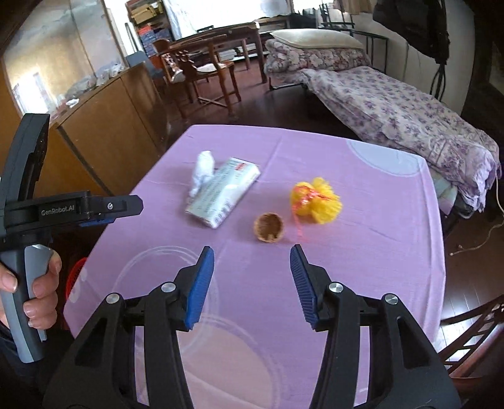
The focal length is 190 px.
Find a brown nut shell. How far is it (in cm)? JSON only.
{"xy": [268, 226], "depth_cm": 20.3}
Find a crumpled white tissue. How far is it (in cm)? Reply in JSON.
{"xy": [203, 171], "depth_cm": 24.0}
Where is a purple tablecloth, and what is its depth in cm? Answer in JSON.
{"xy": [362, 251], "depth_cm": 17.5}
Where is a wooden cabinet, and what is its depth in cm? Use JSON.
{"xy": [104, 125], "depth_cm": 57.2}
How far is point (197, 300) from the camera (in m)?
0.08
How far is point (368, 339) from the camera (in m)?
0.12
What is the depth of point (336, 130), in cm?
110.0
